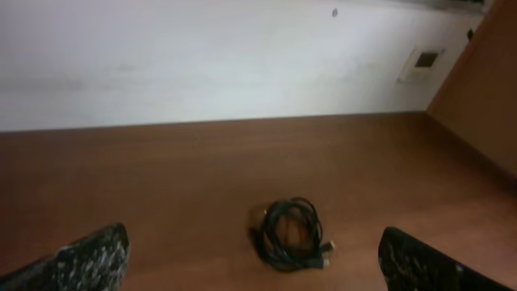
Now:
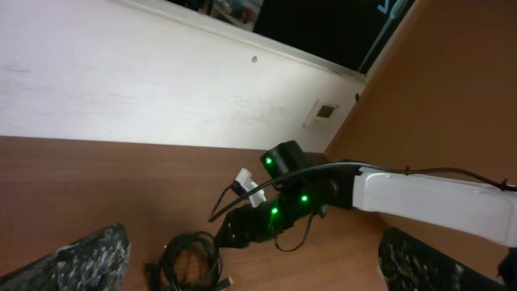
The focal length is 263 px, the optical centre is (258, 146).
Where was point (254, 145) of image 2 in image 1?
[342, 109]
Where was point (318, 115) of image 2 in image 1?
[417, 65]
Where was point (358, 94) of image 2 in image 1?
[471, 30]
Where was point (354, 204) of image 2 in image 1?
moved
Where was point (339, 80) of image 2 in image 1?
[444, 17]
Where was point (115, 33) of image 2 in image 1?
[196, 15]
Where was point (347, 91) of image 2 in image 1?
[456, 29]
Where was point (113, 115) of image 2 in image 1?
[204, 95]
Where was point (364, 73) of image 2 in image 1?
[480, 2]
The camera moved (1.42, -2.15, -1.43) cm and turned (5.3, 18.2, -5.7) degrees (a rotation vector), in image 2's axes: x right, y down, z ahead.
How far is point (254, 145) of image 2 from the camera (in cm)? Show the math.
In image 1: (342, 109)
Lens distortion: small
With the camera's turn undone = (342, 109) rotated by (-5.3, -18.2, 5.7) degrees = (257, 139)
Shift in y = 139 - 145 = -6 px, too small to triangulate
Depth ~ 101.2 cm
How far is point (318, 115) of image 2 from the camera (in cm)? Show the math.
In image 1: (417, 65)
Lens distortion: small
With the camera's turn undone = (417, 65) rotated by (-5.3, -18.2, 5.7) degrees = (321, 109)
Shift in y = 109 - 115 = -6 px, too small to triangulate
Depth ~ 106.1 cm
